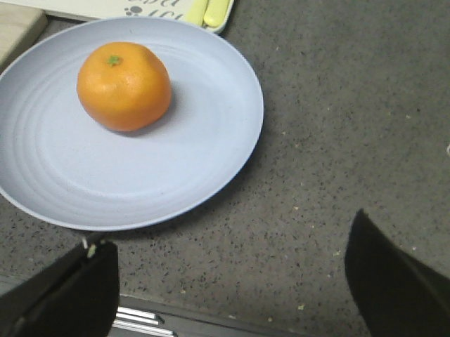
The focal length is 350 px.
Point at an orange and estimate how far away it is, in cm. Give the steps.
Position in the image: (124, 86)
Edge pixels: (103, 45), (144, 126)
Apparent size = √((144 - 103)² + (126 - 45)²) = 91 px
Actual size ≈ 7.1 cm
Depth = focal length × actual size / apparent size = 350 × 7.1 / 91 = 27.3 cm
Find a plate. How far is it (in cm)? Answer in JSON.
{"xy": [197, 154], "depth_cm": 29.0}
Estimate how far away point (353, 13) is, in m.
0.40
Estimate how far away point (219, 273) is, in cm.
24.1
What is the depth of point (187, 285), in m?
0.24
